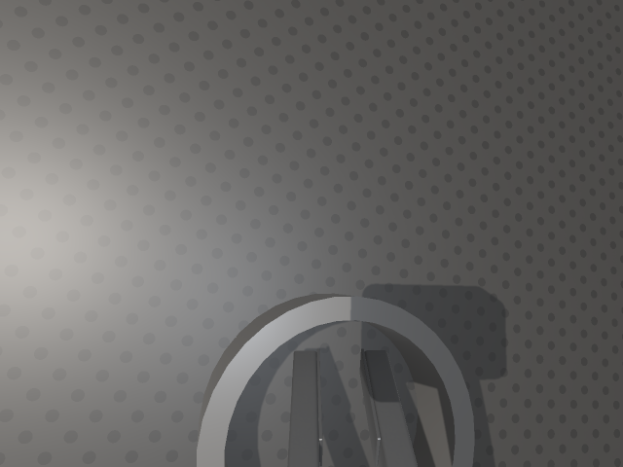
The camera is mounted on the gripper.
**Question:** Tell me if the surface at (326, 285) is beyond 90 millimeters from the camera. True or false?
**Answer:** True.

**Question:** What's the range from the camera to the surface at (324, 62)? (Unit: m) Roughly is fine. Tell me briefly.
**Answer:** The camera sees the surface at (324, 62) at a depth of 0.16 meters.

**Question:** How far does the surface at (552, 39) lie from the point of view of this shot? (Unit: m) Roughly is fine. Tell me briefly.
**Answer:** The surface at (552, 39) lies at roughly 0.19 meters from the camera.

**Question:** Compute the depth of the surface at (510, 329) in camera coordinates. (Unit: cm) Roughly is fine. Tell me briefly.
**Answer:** The distance from the camera to the surface at (510, 329) is 17 centimeters.

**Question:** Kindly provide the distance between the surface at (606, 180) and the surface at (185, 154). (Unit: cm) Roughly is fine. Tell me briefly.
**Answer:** The distance separating the surface at (606, 180) and the surface at (185, 154) is roughly 20 centimeters.

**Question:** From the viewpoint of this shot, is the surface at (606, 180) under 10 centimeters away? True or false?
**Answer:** False.

